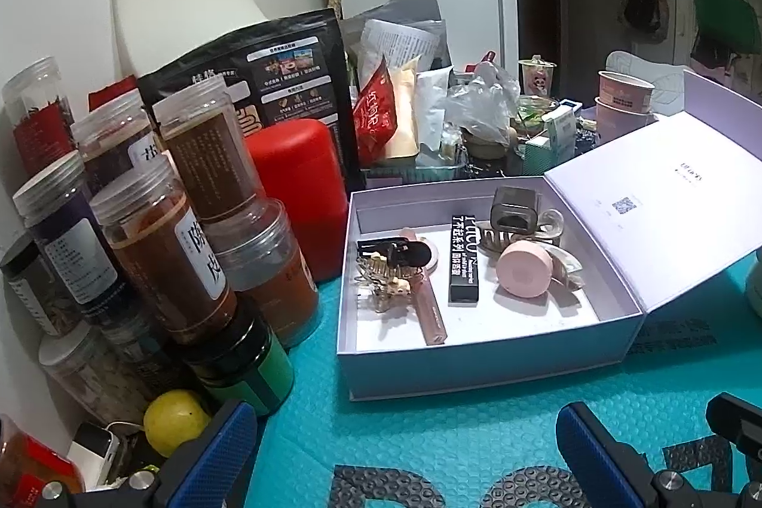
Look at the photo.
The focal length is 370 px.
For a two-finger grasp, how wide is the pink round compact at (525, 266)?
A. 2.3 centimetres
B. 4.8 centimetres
B.

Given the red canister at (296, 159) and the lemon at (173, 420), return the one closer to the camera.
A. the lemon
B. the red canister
A.

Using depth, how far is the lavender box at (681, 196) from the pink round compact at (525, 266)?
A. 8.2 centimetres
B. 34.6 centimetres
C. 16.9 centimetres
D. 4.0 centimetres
C.

